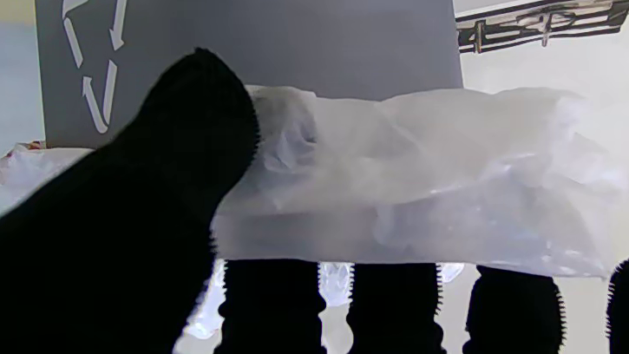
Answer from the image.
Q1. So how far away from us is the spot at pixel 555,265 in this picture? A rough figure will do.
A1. Close to 4 inches.

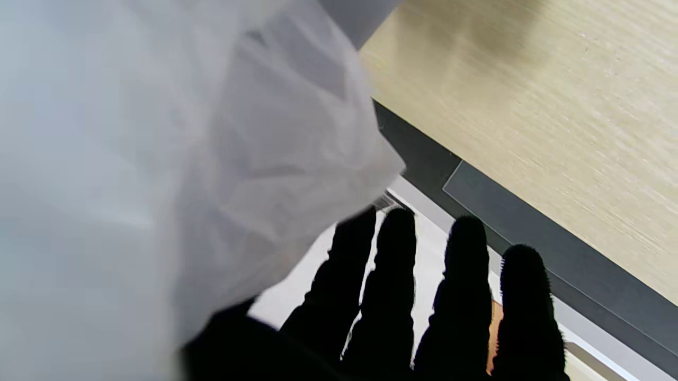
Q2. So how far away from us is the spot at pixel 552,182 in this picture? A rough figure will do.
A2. Close to 11 inches.

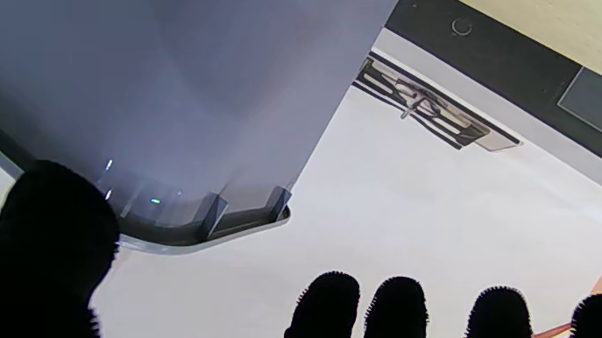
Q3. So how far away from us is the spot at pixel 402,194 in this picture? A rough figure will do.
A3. Close to 22 inches.

